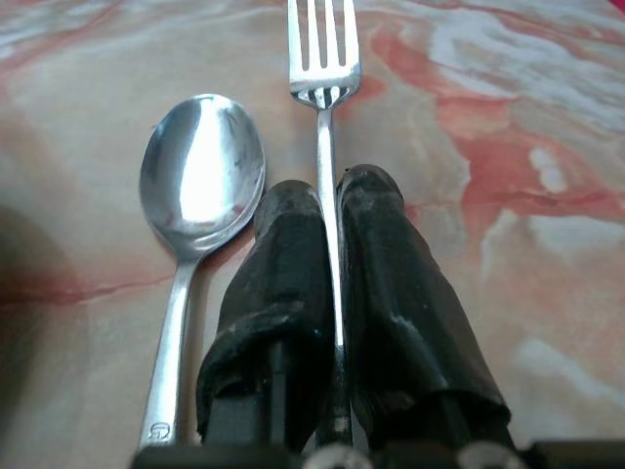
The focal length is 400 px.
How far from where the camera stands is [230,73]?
18.5 centimetres

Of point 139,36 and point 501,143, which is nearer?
point 501,143

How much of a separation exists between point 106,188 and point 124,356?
6.4 centimetres

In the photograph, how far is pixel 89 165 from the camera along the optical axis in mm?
144

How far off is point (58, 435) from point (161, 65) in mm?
160

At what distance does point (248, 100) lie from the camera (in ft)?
0.564

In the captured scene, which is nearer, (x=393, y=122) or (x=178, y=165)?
(x=178, y=165)

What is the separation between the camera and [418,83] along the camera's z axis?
0.619ft

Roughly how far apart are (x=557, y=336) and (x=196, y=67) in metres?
0.182

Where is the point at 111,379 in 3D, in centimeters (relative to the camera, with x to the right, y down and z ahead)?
(-5.0, 3.7, 9.7)

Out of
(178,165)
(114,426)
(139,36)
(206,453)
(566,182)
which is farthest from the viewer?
(139,36)

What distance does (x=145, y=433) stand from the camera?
8.5cm

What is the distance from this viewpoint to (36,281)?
0.115 meters

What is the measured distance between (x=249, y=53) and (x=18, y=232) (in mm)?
131

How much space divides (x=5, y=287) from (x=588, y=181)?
204mm

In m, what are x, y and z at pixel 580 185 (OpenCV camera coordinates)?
(0.104, -0.017, 0.150)

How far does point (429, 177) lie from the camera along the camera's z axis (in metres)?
0.148

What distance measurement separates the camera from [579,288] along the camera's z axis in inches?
4.81

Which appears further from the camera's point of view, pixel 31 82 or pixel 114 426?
pixel 31 82

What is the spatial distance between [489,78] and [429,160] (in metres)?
0.077

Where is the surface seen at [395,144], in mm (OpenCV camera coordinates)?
(34, -34, 159)

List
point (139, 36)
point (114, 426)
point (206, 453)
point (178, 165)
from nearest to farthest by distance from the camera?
point (206, 453), point (114, 426), point (178, 165), point (139, 36)

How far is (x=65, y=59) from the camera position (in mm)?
190
